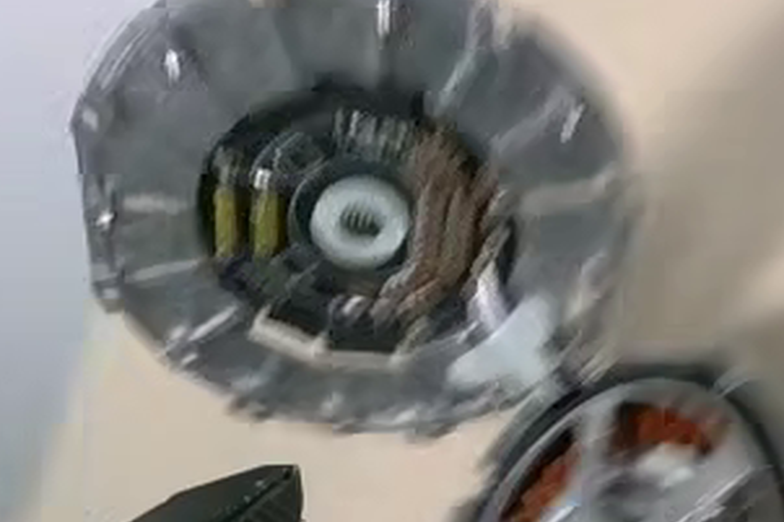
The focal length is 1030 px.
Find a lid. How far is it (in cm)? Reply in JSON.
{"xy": [356, 201], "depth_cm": 17.0}
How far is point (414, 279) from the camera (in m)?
0.180
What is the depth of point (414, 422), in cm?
19.9
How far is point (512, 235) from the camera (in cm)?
17.1
